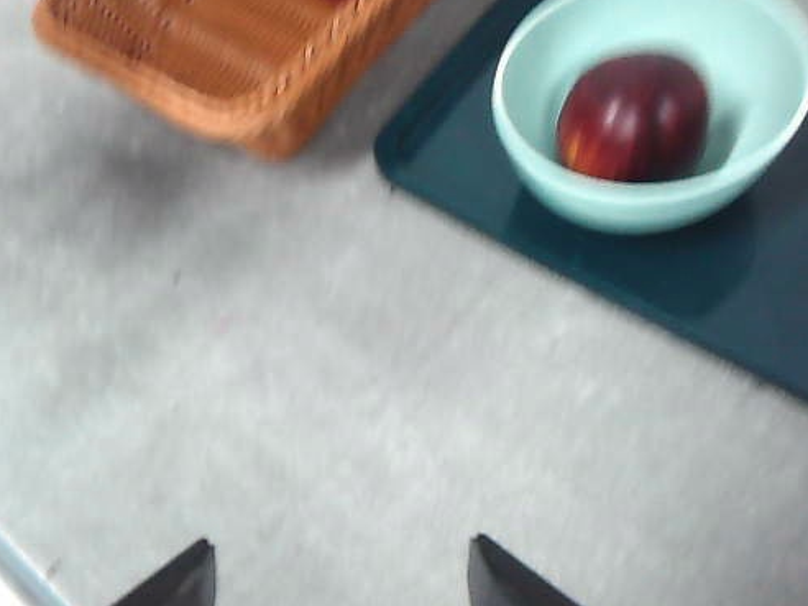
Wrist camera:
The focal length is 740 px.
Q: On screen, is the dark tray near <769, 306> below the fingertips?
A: no
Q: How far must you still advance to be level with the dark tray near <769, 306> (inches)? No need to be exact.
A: 8 inches
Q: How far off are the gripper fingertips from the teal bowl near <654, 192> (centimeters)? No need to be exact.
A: 23 centimeters
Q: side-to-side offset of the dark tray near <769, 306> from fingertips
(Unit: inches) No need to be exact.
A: 7 inches right
